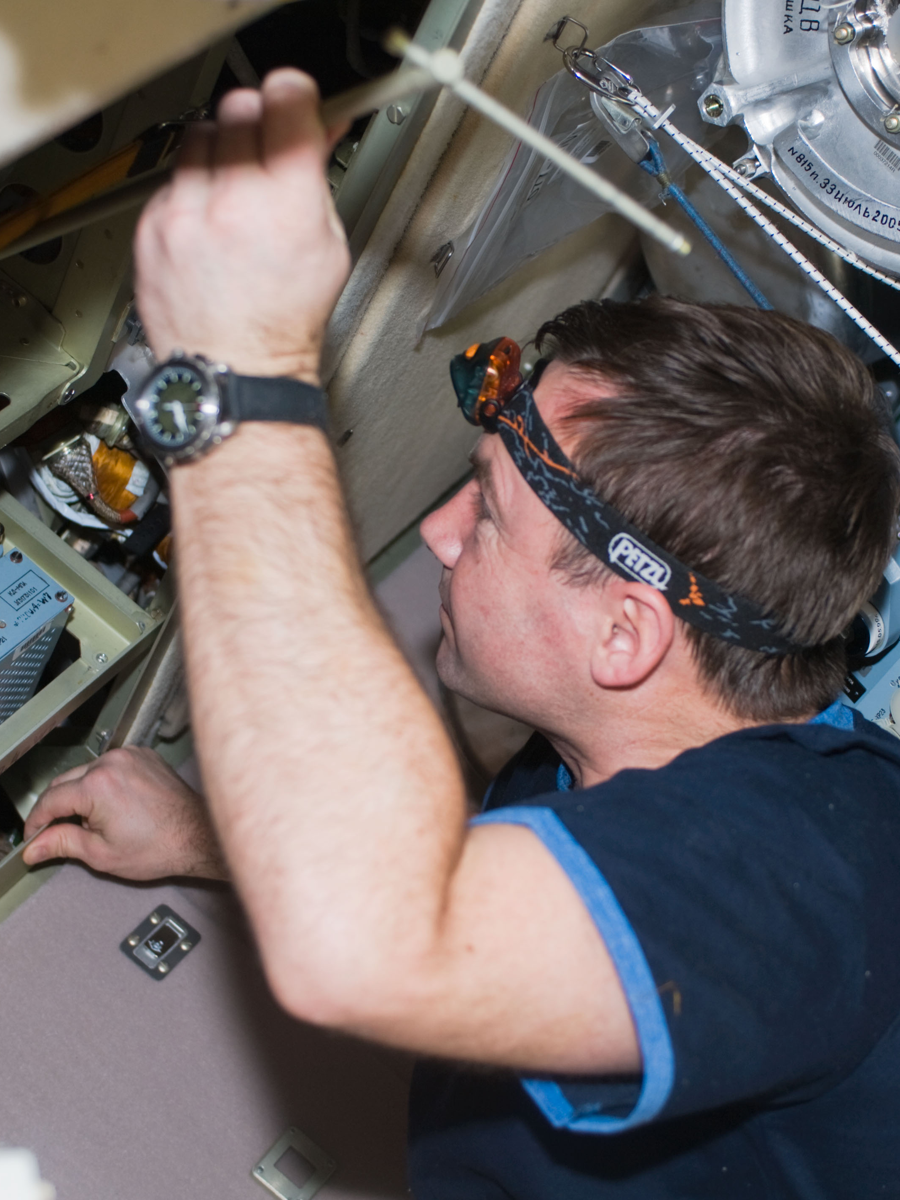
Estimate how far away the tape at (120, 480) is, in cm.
170.0
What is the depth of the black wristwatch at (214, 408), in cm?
89.0
